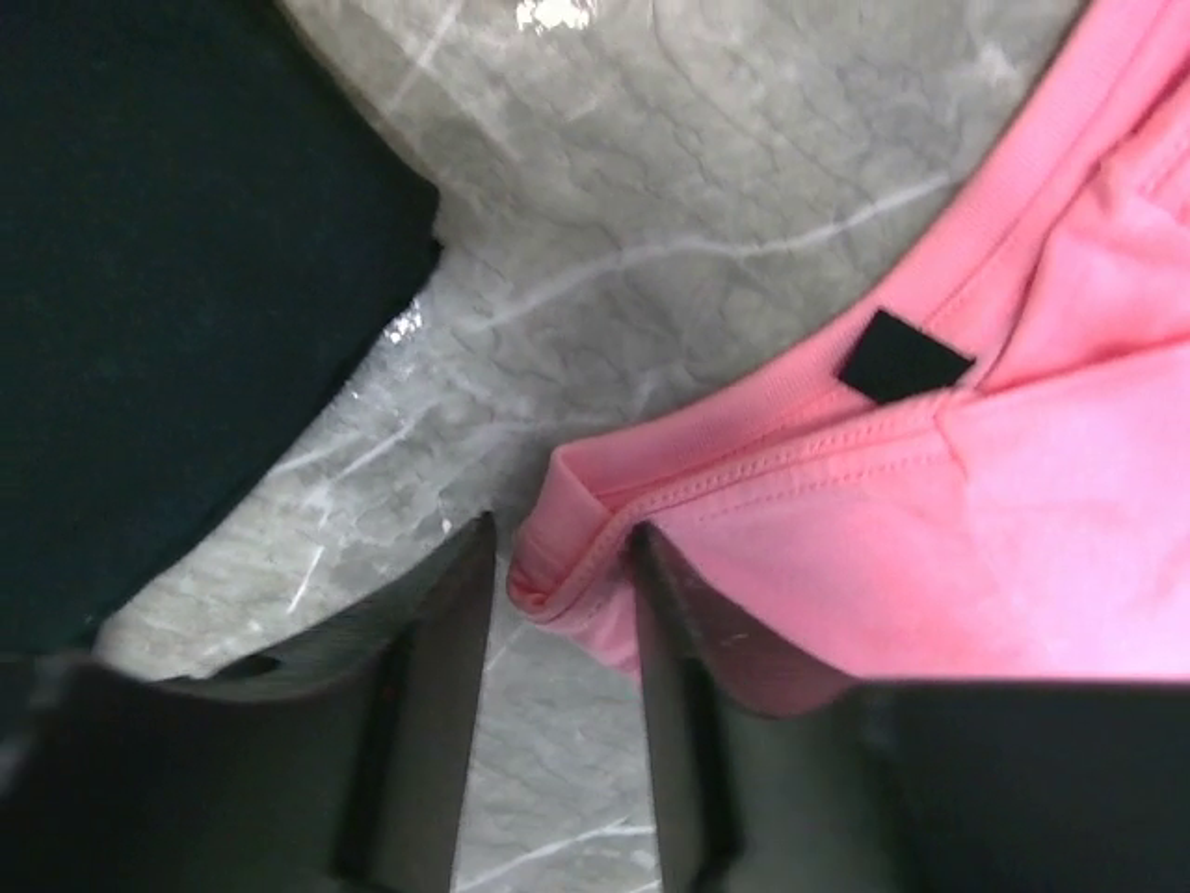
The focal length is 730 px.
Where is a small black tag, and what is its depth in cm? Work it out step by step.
Position in the image: (895, 363)
Opposite edges: (858, 344), (938, 388)
Size in pixels = √((938 - 858)² + (388 - 344)²) = 91 px
Physical size ≈ 1.8 cm
Distance from the camera = focal length × physical size / size in pixels = 730 × 1.8 / 91 = 14.4 cm
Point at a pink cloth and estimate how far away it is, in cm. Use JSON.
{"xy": [990, 529], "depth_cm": 15.3}
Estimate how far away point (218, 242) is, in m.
0.107
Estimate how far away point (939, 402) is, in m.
0.139
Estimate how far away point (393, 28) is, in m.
0.117
